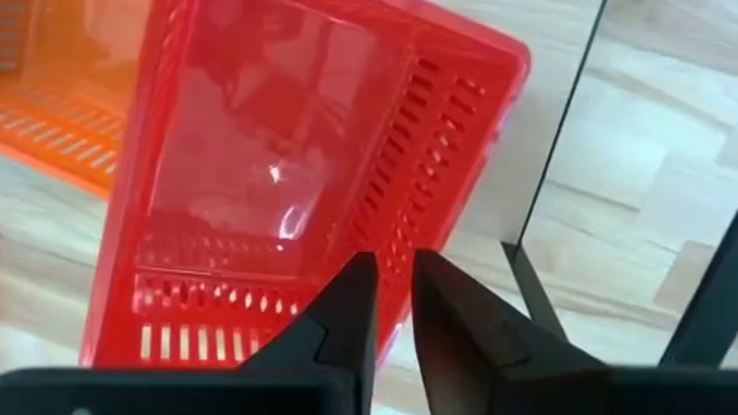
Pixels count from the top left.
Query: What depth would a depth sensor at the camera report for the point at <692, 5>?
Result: about 0.24 m
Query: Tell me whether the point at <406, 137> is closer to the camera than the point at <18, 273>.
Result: yes
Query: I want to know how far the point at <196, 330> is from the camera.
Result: about 0.19 m
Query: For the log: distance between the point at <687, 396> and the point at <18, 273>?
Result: about 0.42 m
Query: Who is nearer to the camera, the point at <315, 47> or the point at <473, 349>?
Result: the point at <473, 349>
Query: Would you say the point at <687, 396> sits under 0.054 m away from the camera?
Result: yes
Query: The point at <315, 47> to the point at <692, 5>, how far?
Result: about 0.18 m
